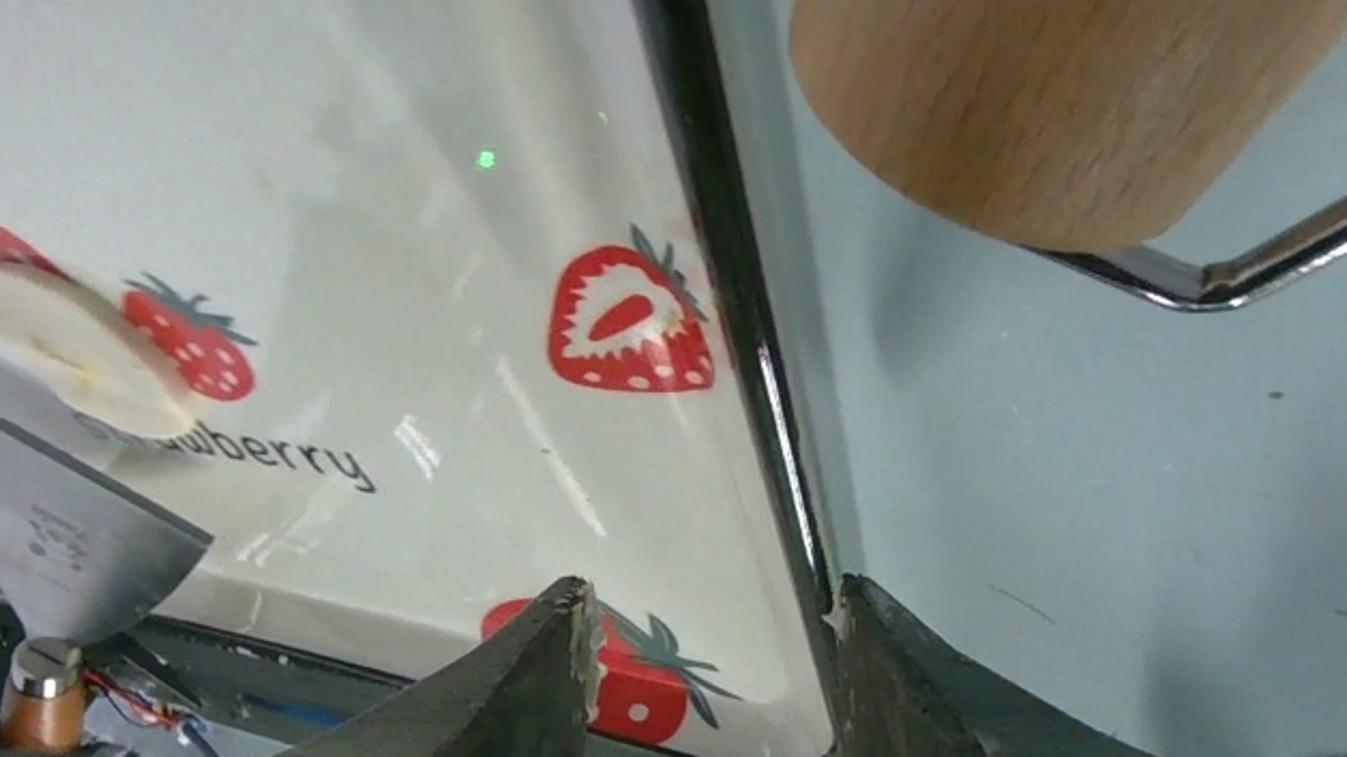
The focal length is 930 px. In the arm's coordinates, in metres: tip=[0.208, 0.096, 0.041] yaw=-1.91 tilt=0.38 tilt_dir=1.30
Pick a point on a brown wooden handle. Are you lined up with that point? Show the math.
Brown wooden handle: at (1047, 93)
Going straight down, the gripper lands at: (766, 478)
Error right in the image: about 0.028 m
Error up in the image: about 0.094 m
Image right, in the arm's axes = (cos(yaw), sin(yaw)) = (cos(-1.91), sin(-1.91)) = (-0.333, -0.943)
Image up, in the arm's axes = (-sin(yaw), cos(yaw)) = (0.943, -0.333)
Move = error right * image right + error up * image up = 0.028 * (-0.333, -0.943) + 0.094 * (0.943, -0.333) = (0.079, -0.058) m
Goal = tip + move = (0.208, 0.096) + (0.079, -0.058) = (0.287, 0.038) m
Length of the move = sqrt(0.079^2 + (-0.058)^2) = 0.098 m
Lined up (within 0.02 m)? 0.098 >= 0.02, so no
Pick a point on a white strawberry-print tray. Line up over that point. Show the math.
White strawberry-print tray: at (327, 168)
Going straight down, the gripper lands at: (766, 478)
Error right in the image: about -0.078 m
Error up in the image: about 0.043 m
Image right, in the arm's axes = (cos(yaw), sin(yaw)) = (cos(-1.91), sin(-1.91)) = (-0.333, -0.943)
Image up, in the arm's axes = (-sin(yaw), cos(yaw)) = (0.943, -0.333)
Move = error right * image right + error up * image up = -0.078 * (-0.333, -0.943) + 0.043 * (0.943, -0.333) = (0.067, 0.059) m
Goal = tip + move = (0.208, 0.096) + (0.067, 0.059) = (0.275, 0.155) m
Length of the move = sqrt(0.067^2 + 0.059^2) = 0.089 m
Already lined up (within 0.02 m)? 0.089 >= 0.02, so no
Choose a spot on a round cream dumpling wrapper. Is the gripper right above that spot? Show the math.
Round cream dumpling wrapper: at (86, 352)
Going straight down, the gripper lands at: (766, 478)
Error right in the image: about -0.171 m
Error up in the image: about -0.025 m, after correcting for the viewing angle (in raw pixels, the point is above the landing spot)
Image right, in the arm's axes = (cos(yaw), sin(yaw)) = (cos(-1.91), sin(-1.91)) = (-0.333, -0.943)
Image up, in the arm's axes = (-sin(yaw), cos(yaw)) = (0.943, -0.333)
Move = error right * image right + error up * image up = -0.171 * (-0.333, -0.943) + (-0.025) * (0.943, -0.333) = (0.033, 0.170) m
Goal = tip + move = (0.208, 0.096) + (0.033, 0.170) = (0.241, 0.266) m
Length of the move = sqrt(0.033^2 + 0.170^2) = 0.173 m
Lined up (within 0.02 m)? 0.173 >= 0.02, so no
